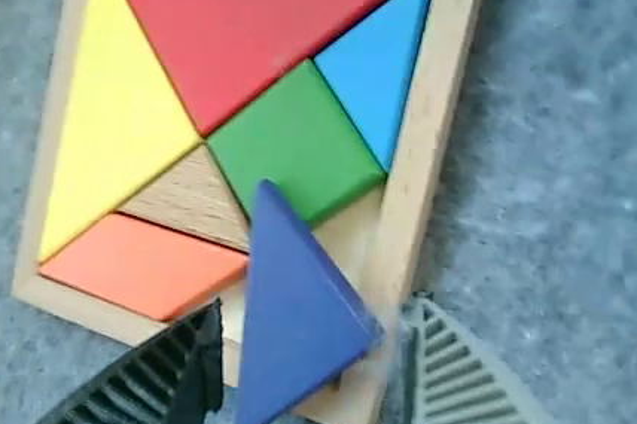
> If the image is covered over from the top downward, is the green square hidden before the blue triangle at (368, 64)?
No.
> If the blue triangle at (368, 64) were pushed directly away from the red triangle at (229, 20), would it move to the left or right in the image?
Right.
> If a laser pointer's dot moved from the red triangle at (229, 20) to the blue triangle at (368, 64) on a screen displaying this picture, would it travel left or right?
Right.
